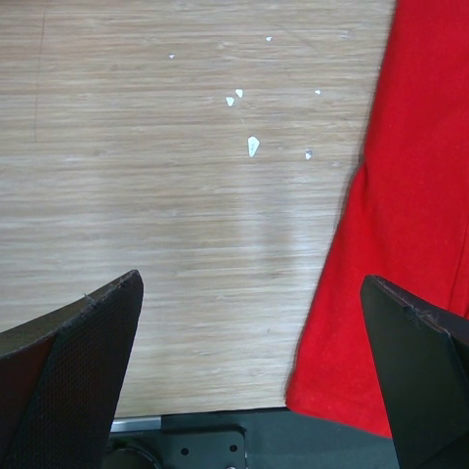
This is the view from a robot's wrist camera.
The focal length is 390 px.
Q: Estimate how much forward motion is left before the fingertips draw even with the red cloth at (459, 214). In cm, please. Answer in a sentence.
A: Depth-wise, along the approach, the red cloth at (459, 214) lies in front of the fingers by 14.1 cm.
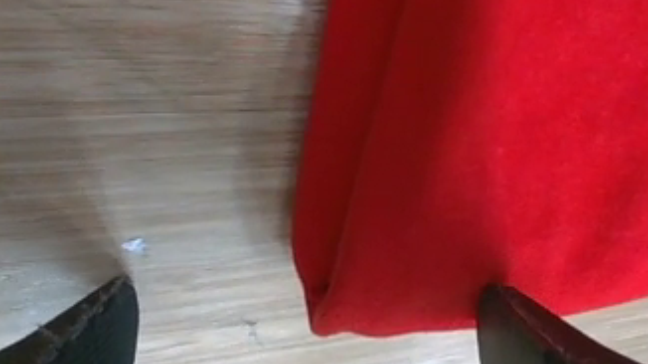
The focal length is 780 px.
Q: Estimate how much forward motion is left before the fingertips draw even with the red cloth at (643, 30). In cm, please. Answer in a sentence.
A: Depth-wise, along the approach, the red cloth at (643, 30) lies in front of the fingers by 3.7 cm.
